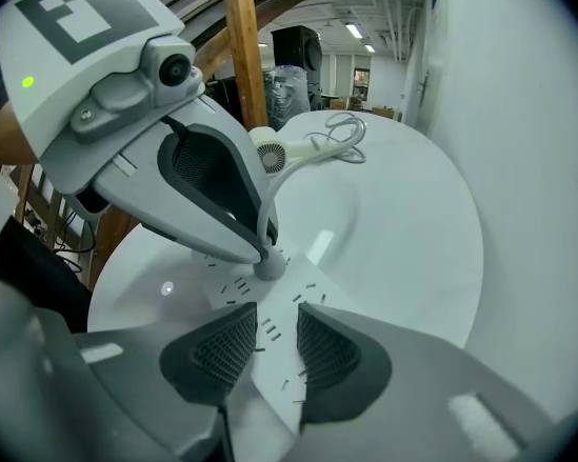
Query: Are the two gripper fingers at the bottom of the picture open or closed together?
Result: open, with a gap between them
Query: The power strip located at [271, 372] — depth? Roughly is fine.
Result: Approximately 85 mm
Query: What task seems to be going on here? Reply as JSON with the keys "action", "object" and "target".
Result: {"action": "plug in", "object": "grey plug on a cord", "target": "white strip with slots"}
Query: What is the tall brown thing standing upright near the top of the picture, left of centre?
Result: a wooden post
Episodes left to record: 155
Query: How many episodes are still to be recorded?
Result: There are 155 episodes left to record.
Query: Quick one: the grey plug located at [268, 266] or pixel [247, 344], which is farther out from the camera?
Result: The grey plug located at [268, 266]
